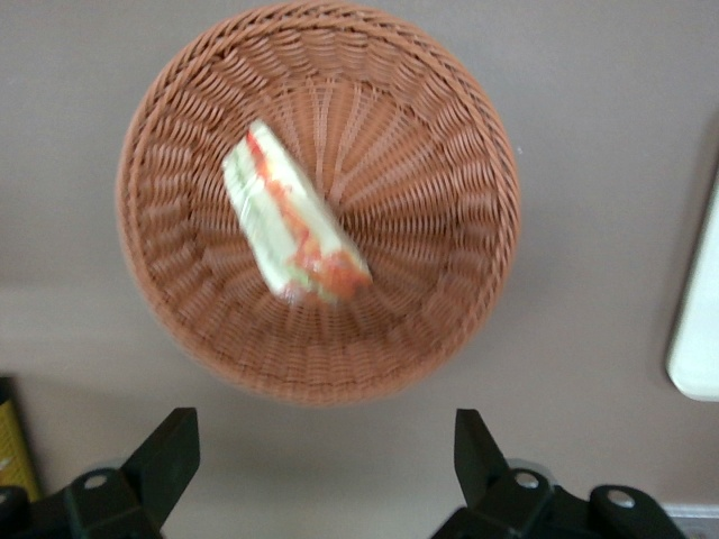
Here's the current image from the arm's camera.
The estimated depth of pixel (287,344) from the camera is 15.1 inches.
Along the camera's viewing axis, the basket at pixel (448,147) is 13.2 inches out.
Of pixel (551,189) and pixel (539,464), the camera is farther from pixel (539,464).
From the viewpoint of this photo, pixel (283,447) is 17.4 inches away.
In this photo, of pixel (142,421) and pixel (181,337), the one closer to the camera is pixel (181,337).
The direct distance between pixel (142,421) and the basket at pixel (448,147) works out to 15.6 inches.
Pixel (585,347) lies at roughly 15.7 inches from the camera.
